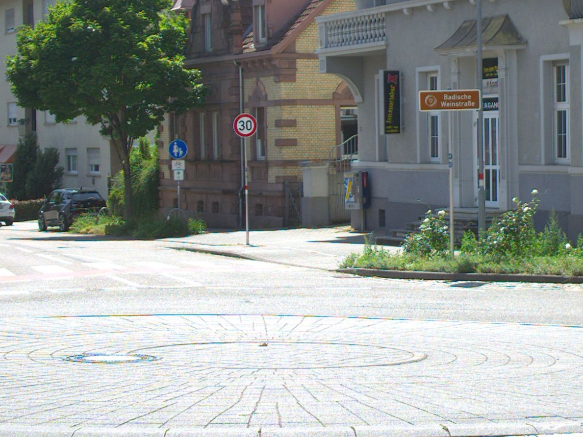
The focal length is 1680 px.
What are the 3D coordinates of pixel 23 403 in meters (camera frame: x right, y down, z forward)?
(-1.65, 1.13, 10.39)

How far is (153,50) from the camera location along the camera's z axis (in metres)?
54.2

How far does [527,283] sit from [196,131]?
3603cm

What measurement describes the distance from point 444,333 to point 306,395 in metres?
5.61

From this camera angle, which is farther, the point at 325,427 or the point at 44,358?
the point at 44,358

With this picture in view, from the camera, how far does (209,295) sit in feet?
72.5

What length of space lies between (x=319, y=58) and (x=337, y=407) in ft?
141

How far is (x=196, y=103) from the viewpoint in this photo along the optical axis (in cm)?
5586

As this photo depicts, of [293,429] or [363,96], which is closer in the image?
[293,429]

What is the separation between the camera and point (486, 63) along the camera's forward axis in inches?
1521

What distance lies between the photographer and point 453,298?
854 inches

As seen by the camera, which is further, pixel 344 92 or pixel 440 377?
pixel 344 92

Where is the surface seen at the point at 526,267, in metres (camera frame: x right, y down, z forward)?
(3.48, 0.71, 24.81)

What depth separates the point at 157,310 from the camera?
63.1 ft

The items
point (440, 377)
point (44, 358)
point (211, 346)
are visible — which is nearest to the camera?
point (440, 377)

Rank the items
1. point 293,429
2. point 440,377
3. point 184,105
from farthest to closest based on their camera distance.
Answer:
point 184,105 → point 440,377 → point 293,429

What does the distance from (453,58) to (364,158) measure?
44.0 feet

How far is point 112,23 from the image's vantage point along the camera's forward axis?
54295 millimetres

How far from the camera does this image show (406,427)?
912cm

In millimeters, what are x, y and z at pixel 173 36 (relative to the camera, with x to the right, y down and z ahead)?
(-3853, -5894, 54723)

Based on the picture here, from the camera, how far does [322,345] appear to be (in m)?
14.7

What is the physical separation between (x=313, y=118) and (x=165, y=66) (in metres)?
5.25

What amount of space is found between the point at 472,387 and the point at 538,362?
2.23 m
